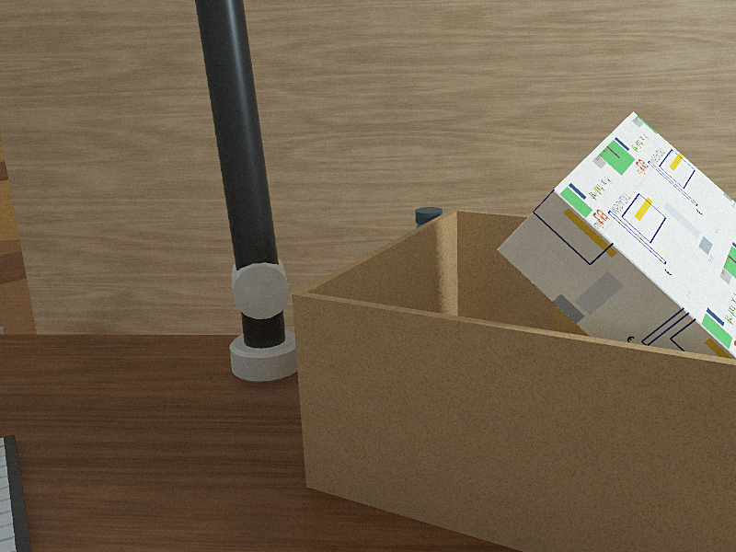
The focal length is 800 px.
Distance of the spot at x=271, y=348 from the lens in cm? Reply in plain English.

Roughly 86.1 cm from the viewpoint.

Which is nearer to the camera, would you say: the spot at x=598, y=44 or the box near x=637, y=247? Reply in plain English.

The nearer one is the box near x=637, y=247.

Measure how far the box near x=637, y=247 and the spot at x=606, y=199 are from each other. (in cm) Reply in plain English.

Best guess: 4.1 cm.

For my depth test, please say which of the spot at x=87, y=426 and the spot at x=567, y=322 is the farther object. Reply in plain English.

Farther: the spot at x=87, y=426

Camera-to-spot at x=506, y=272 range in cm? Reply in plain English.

It's about 83.9 cm away.

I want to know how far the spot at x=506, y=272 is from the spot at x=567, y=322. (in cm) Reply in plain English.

Just about 22.3 cm.

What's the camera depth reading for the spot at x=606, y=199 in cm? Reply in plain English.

Roughly 53.3 cm from the viewpoint.

